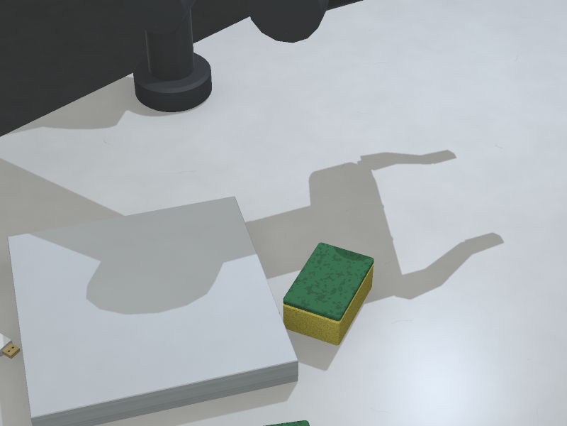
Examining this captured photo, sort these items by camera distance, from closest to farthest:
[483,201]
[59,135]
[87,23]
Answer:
[483,201]
[59,135]
[87,23]

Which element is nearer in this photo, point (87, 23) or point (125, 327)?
point (125, 327)

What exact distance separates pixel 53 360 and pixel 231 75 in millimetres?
532

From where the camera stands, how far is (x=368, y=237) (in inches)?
45.58

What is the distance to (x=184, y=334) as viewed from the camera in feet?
3.32

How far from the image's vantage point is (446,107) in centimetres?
134.0

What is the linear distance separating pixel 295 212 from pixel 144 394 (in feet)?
1.02

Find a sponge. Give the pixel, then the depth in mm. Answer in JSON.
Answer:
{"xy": [328, 293], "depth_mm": 1037}

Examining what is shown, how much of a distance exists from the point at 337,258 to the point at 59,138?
1.350 feet

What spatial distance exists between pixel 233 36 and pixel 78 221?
1.347 ft

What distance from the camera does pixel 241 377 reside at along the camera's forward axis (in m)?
0.98

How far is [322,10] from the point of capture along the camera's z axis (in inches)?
40.33

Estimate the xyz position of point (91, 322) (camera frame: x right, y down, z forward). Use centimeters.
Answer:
(-18.1, 10.3, 102.4)

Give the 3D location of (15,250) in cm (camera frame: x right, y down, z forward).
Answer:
(-27.2, 3.8, 110.1)

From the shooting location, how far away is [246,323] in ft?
3.35

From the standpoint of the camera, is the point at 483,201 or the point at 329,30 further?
the point at 329,30

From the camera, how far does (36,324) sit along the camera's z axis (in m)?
1.02

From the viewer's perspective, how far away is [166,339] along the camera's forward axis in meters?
1.01
